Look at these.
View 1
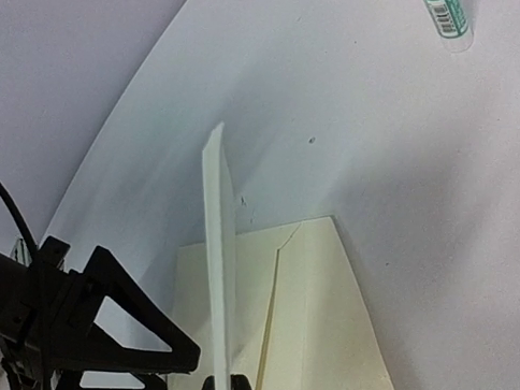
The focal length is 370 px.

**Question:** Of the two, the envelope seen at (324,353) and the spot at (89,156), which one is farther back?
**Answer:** the spot at (89,156)

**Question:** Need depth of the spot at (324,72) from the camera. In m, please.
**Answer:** 0.246 metres

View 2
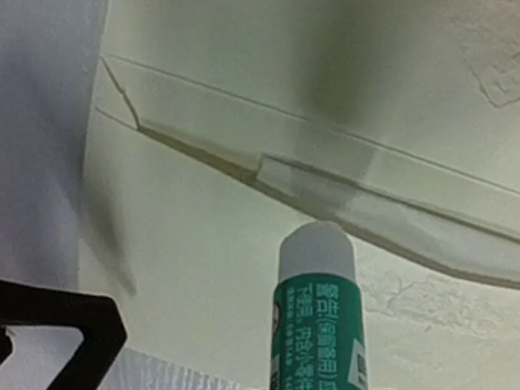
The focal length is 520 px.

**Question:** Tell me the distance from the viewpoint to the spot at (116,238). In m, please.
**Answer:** 0.165 metres

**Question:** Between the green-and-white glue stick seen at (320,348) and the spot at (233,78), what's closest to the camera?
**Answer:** the green-and-white glue stick seen at (320,348)

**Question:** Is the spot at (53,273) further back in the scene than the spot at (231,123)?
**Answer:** yes

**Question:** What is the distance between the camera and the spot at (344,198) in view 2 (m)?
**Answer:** 0.140 metres

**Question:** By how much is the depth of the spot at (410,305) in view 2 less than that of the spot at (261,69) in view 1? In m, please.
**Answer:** 0.135 metres

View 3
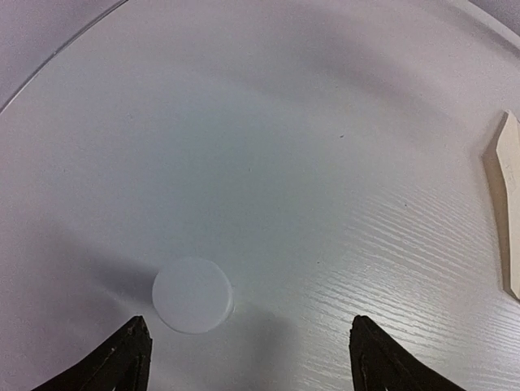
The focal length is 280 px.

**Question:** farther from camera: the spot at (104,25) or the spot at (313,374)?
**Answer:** the spot at (104,25)

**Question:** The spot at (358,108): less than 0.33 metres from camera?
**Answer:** yes

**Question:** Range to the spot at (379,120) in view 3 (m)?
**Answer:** 0.195 metres

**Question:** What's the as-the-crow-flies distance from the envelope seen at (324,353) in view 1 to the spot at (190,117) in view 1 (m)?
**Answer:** 0.240 metres

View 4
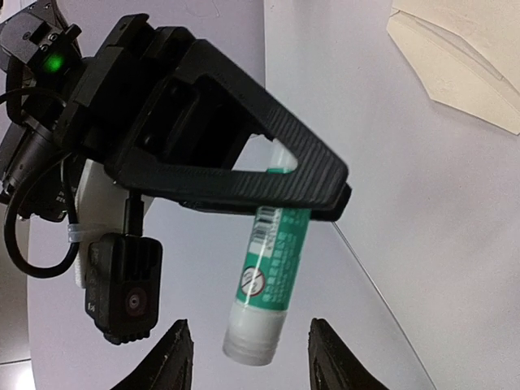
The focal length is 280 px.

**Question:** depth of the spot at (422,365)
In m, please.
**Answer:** 0.428 metres

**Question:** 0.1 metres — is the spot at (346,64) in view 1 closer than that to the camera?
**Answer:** no

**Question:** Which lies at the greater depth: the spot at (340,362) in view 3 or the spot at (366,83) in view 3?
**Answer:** the spot at (366,83) in view 3

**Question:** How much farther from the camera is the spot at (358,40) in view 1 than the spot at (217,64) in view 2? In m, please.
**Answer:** 0.109 metres

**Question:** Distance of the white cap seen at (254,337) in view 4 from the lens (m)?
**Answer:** 0.084 metres

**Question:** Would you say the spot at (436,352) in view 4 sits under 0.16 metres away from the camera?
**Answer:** no

